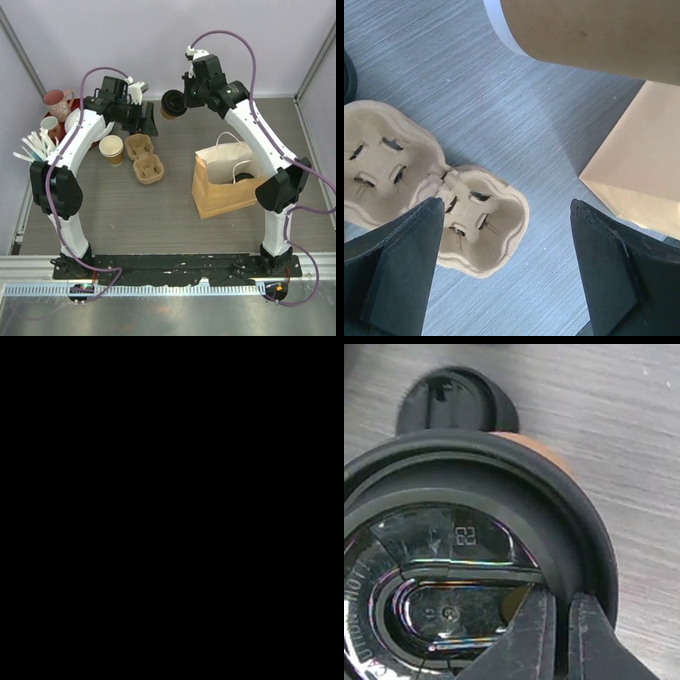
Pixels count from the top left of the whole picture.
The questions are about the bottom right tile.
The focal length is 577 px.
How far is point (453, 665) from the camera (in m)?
0.148
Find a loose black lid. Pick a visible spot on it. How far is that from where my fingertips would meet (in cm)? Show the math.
Where the fingertips would meet: at (562, 608), depth: about 14.9 cm
Loose black lid: at (454, 404), depth: about 41.8 cm
Forward = object depth - fingertip depth = 41.8 - 14.9 = 26.9 cm
Right of the fingertips: about -8.4 cm
Down from the fingertips: about -11.5 cm
Straight-line distance = sqrt(forward^2 + right^2 + down^2) = sqrt(26.9^2 + (-8.4)^2 + (-11.5)^2) = 30.4 cm
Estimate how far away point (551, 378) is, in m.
0.457
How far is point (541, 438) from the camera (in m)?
0.454
